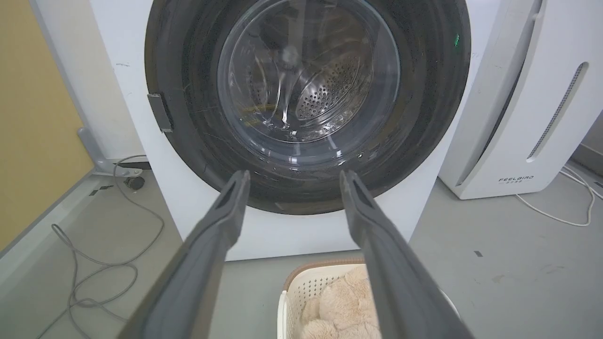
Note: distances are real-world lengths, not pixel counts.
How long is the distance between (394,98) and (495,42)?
1.635ft

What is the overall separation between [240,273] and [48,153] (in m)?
0.77

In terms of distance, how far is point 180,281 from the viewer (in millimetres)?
65

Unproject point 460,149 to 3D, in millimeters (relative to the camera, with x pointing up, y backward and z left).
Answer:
(51, -807, -582)

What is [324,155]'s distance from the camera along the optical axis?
490 mm

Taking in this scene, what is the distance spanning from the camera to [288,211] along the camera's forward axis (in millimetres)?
488

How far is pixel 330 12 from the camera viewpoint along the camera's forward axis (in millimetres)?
342

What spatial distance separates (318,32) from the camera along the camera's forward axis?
1.195 ft

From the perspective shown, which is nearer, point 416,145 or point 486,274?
point 416,145

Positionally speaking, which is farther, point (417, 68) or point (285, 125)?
point (285, 125)

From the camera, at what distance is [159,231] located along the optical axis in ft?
2.49

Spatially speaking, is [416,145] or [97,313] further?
[97,313]

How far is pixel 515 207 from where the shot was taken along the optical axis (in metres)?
0.81

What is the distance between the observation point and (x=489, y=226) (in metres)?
0.74

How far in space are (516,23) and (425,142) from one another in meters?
0.49

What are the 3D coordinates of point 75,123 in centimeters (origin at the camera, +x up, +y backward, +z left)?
(15.2, -83.4, 84.0)

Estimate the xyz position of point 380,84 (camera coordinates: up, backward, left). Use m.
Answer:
(0.146, -0.423, -0.152)

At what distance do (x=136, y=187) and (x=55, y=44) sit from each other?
0.57m

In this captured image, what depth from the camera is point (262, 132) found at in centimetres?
45.2

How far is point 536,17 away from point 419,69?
47.2 centimetres

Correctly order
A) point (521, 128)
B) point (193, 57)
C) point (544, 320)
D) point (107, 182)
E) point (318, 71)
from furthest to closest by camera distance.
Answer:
point (107, 182) > point (521, 128) > point (544, 320) > point (318, 71) > point (193, 57)

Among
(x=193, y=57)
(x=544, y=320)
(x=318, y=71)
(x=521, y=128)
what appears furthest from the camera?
(x=521, y=128)

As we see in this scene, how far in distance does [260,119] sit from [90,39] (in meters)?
0.78
